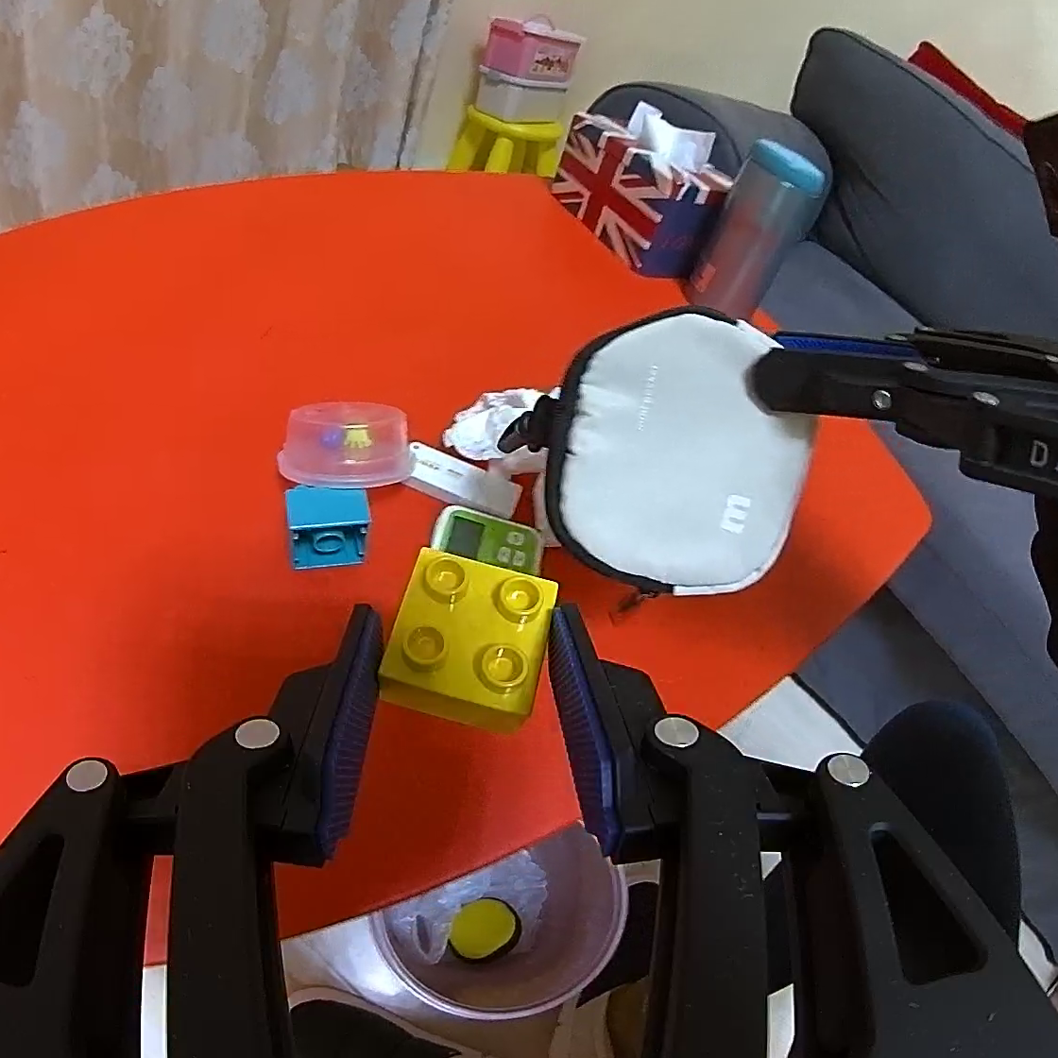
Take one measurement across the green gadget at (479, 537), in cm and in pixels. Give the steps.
Actual size ~ 4.9 cm
Opposite edges: (434, 525), (540, 553)
Size in the image = sqrt((540 - 434)**2 + (553 - 525)**2) = 110 px
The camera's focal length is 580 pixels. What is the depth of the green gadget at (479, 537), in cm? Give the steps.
Distance from the camera = focal length * actual size / size in the image = 580 * 4.9 / 110 = 25.8 cm
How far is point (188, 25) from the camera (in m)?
0.732
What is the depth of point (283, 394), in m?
0.294
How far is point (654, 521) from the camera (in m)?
0.162
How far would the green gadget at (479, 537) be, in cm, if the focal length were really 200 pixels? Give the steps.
Distance from the camera = focal length * actual size / size in the image = 200 * 4.9 / 110 = 8.9 cm
